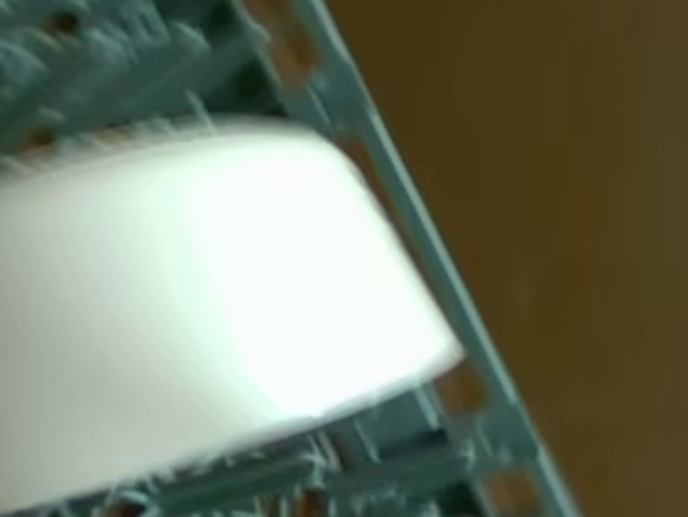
1. Please report the distance between the lens and pixel (623, 356). Answer in a sentence.
The depth is 55.2 centimeters.
2. how about pixel (657, 427), is it farther than 40 centimeters from the camera
Reply YES or NO.
YES
3. in the picture how much farther away pixel (561, 452) is than pixel (441, 390)
Tell me briefly.
16.7 centimeters.
4. What's the camera's distance to pixel (574, 143)? Answer in a sentence.
It's roughly 53.4 centimeters from the lens.
